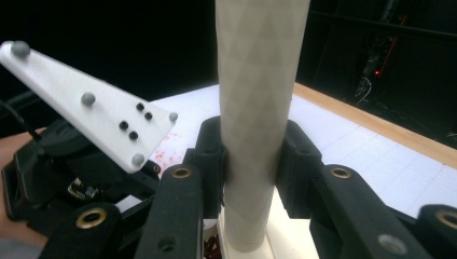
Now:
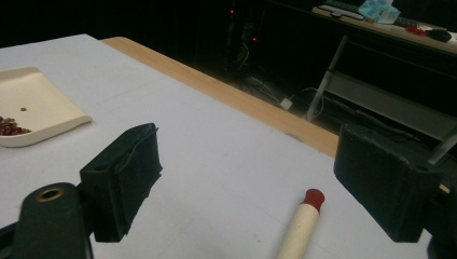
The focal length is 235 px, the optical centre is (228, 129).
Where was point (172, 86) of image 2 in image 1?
[377, 141]
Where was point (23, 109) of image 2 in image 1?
hidden
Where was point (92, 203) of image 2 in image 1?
on the gripper
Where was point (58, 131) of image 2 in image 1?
hidden
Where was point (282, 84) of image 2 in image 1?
[415, 125]
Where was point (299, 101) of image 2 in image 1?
hidden
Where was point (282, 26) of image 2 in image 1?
[421, 58]
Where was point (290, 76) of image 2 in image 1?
[429, 116]
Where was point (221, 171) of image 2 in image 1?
out of view
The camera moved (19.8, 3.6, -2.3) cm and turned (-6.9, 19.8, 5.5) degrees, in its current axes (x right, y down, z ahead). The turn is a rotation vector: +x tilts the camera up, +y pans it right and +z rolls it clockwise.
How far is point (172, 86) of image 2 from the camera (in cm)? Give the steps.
In image 1: (377, 141)
Lens distortion: small
Without the rotation = (377, 141) rotated by (6.9, -19.8, -5.5) degrees = (280, 104)
Parallax in x = 280 - 172 = 108 px
Pixels from centre = 280 - 228 = 52 px
Depth = (focal length * move right - pixels from centre * move ahead) / parallax = (235 * 19.8 - 52 * (-2.3)) / 108 = (4653 - (-119.6)) / 108 = 4772.6 / 108 = 44.2 cm
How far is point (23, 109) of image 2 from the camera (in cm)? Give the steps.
In image 1: hidden, so can't triangulate
Depth ~ 32.4 cm
